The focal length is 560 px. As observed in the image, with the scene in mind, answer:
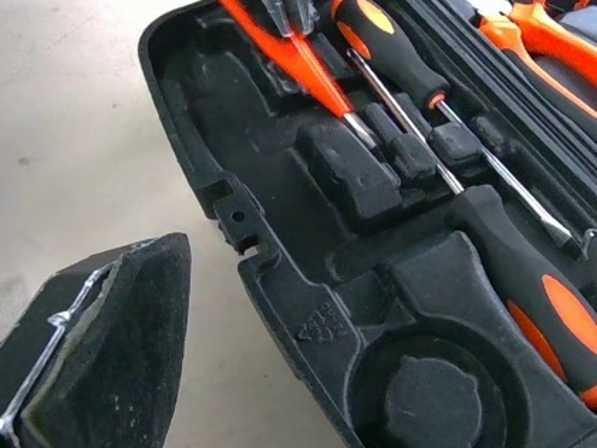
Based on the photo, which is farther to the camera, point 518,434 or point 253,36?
point 253,36

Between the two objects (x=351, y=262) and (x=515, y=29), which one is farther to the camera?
(x=515, y=29)

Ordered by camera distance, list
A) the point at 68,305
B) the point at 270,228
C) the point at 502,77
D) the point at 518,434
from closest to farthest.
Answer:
the point at 68,305 < the point at 518,434 < the point at 270,228 < the point at 502,77

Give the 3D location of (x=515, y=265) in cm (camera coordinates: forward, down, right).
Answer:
(20.4, 1.5, 8.0)

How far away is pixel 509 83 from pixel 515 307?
10.7 centimetres

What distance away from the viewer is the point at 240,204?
0.21 meters

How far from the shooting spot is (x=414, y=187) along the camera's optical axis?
0.23 meters

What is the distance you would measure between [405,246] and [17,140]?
0.589ft

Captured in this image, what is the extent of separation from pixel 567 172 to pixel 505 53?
0.227ft

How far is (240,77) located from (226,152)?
0.143ft

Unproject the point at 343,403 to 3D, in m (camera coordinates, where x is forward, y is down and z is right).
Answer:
(0.177, 0.056, 0.014)

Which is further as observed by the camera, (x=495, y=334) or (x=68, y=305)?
(x=495, y=334)

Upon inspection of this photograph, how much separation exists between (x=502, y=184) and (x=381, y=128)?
57 mm

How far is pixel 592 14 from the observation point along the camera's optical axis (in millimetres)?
277

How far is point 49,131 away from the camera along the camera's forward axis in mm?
258

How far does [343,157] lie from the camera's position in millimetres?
225

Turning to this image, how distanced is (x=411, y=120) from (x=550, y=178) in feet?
0.21

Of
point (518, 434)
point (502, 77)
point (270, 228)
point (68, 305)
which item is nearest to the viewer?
point (68, 305)

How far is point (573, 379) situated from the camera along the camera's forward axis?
187mm

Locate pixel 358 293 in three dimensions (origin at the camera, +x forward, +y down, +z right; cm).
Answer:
(20.5, 2.5, 2.2)

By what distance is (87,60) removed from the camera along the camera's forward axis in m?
0.28

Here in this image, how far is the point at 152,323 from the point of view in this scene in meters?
0.08

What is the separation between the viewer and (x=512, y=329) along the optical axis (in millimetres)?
193
